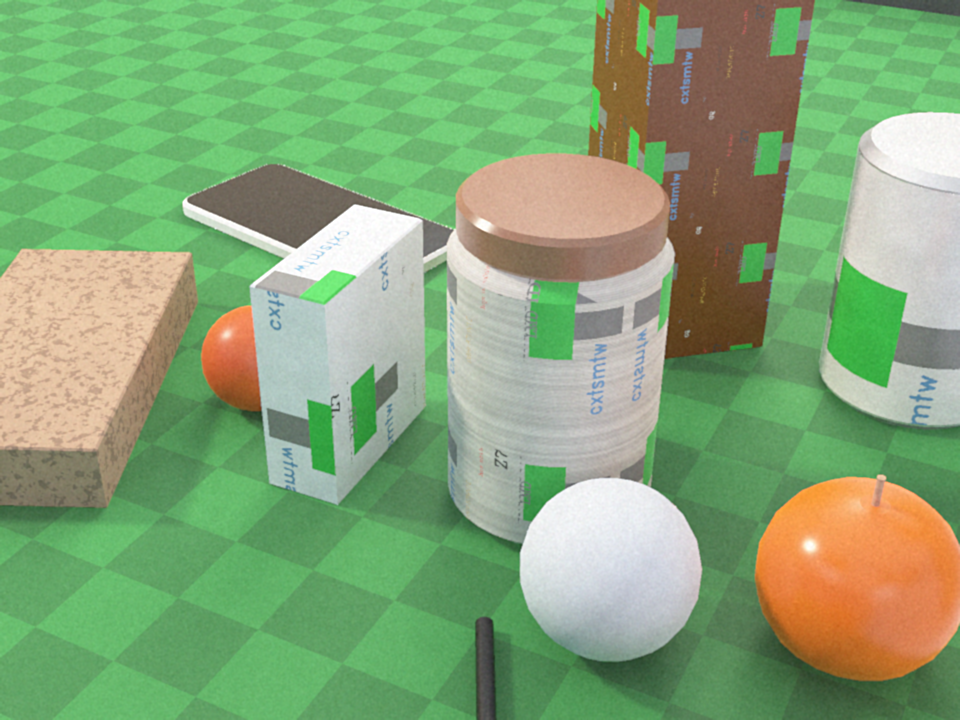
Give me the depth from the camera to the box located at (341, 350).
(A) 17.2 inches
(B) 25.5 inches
(A) 17.2 inches
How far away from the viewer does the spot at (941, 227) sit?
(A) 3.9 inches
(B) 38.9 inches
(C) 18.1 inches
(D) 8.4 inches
(C) 18.1 inches
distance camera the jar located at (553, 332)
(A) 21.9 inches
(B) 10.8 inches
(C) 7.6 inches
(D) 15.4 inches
(D) 15.4 inches
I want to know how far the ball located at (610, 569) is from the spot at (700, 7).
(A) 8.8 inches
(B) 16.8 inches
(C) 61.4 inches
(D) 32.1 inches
(A) 8.8 inches
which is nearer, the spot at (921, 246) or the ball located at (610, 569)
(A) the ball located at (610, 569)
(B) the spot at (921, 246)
(A) the ball located at (610, 569)
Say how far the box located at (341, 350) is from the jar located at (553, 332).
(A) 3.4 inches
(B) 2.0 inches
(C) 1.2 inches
(A) 3.4 inches
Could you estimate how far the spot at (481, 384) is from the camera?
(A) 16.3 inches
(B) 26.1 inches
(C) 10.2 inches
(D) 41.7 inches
(A) 16.3 inches
